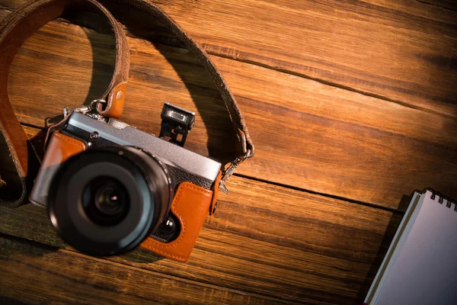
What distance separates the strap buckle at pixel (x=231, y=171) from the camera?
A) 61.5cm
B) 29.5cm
B

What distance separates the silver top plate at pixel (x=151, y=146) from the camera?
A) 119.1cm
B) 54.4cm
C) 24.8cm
C

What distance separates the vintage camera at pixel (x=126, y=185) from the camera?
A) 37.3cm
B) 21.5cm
B

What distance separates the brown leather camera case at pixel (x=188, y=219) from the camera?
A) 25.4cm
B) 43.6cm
A

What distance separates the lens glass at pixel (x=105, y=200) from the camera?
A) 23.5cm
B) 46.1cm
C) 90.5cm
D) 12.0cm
A

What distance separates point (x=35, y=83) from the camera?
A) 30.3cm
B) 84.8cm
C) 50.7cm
A

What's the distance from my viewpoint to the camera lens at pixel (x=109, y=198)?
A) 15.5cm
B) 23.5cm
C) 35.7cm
B

